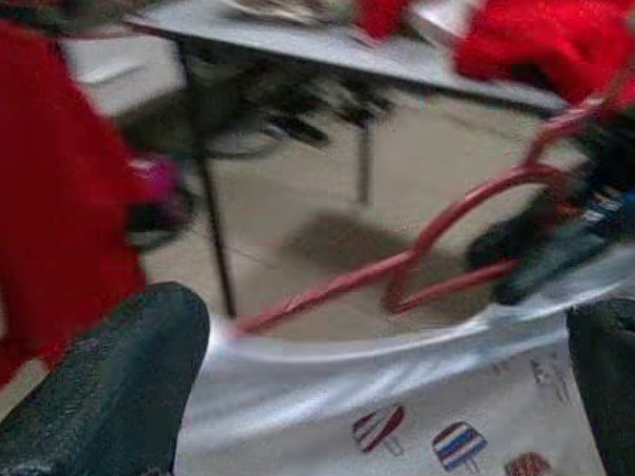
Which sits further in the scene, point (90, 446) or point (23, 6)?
point (23, 6)

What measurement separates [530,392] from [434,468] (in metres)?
0.085

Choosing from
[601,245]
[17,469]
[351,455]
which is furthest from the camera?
[351,455]

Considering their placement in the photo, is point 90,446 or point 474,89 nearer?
point 90,446

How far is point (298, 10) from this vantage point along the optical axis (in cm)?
89.4

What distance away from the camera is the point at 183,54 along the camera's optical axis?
0.953 metres

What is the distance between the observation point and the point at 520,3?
698 mm

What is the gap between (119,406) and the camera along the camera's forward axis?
0.067 metres

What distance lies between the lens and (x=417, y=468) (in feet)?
1.284

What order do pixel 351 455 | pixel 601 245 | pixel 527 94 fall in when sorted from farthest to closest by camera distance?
pixel 527 94 > pixel 351 455 > pixel 601 245

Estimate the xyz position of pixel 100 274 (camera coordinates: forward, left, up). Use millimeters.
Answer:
(892, 330, -57)

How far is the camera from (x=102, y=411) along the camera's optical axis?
0.065 metres

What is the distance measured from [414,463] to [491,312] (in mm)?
140

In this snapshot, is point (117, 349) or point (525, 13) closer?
point (117, 349)

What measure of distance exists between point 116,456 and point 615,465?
0.227ft

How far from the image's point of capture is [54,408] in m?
0.063

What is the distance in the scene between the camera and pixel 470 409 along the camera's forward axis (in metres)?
0.379

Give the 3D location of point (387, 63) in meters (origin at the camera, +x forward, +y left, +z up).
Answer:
(0.756, -0.090, 0.222)

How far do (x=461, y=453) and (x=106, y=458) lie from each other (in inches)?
15.29

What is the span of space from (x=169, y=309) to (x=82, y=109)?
0.776 m

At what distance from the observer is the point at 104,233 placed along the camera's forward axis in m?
0.848

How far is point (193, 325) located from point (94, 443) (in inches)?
1.26

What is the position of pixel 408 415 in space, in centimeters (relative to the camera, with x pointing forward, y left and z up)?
(35.9, -5.7, -11.2)
